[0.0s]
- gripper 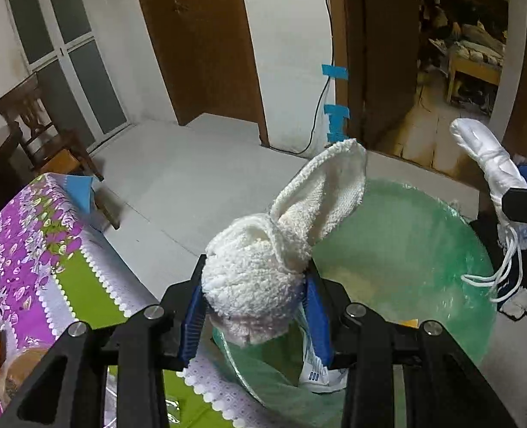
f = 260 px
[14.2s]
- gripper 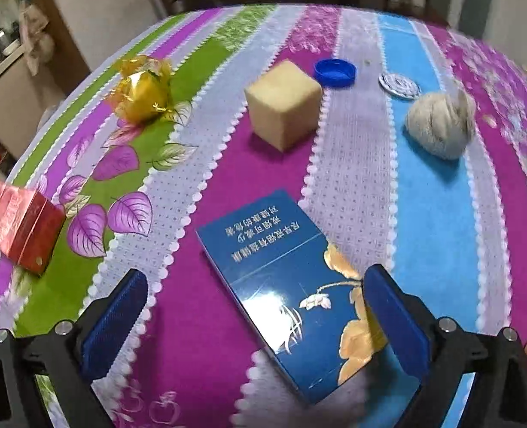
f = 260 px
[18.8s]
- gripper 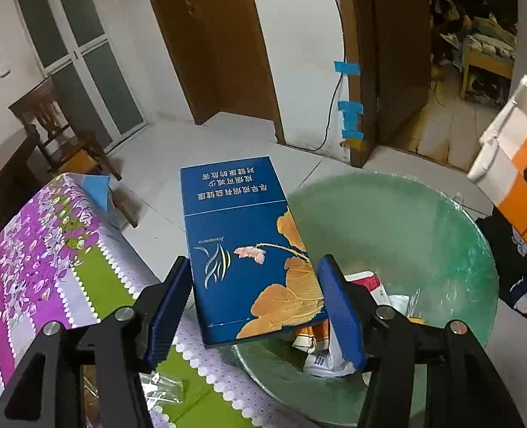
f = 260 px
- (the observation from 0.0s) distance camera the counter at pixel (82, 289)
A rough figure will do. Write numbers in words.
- Twenty centimetres.
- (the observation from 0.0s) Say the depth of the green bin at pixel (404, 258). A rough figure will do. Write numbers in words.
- Twenty-seven centimetres.
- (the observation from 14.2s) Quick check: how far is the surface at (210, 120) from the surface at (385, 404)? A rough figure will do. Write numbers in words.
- Twenty-two centimetres.
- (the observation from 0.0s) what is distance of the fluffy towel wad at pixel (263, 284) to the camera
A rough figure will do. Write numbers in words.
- Nine centimetres.
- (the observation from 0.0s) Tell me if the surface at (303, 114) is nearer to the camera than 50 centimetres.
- No.
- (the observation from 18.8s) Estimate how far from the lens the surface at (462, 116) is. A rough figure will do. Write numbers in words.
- One hundred forty-six centimetres.
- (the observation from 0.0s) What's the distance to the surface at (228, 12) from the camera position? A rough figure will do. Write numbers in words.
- One hundred twenty-one centimetres.
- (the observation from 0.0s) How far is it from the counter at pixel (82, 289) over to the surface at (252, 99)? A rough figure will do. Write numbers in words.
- One hundred sixty-seven centimetres.
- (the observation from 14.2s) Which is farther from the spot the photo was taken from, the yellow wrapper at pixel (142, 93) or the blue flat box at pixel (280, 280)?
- The yellow wrapper.
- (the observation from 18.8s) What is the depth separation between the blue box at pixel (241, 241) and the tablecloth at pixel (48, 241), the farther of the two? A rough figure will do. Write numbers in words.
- Sixteen centimetres.
